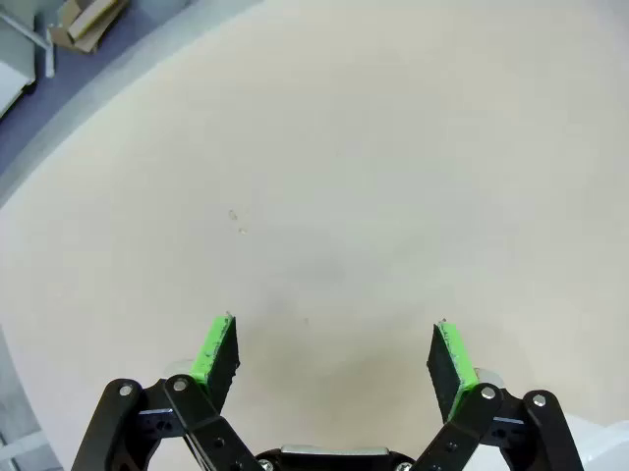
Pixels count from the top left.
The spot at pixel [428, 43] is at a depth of 244 mm.
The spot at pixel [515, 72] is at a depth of 232 mm.
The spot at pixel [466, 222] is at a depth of 228 mm.
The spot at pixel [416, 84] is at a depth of 242 mm.
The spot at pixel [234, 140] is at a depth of 258 mm.
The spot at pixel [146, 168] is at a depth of 268 mm.
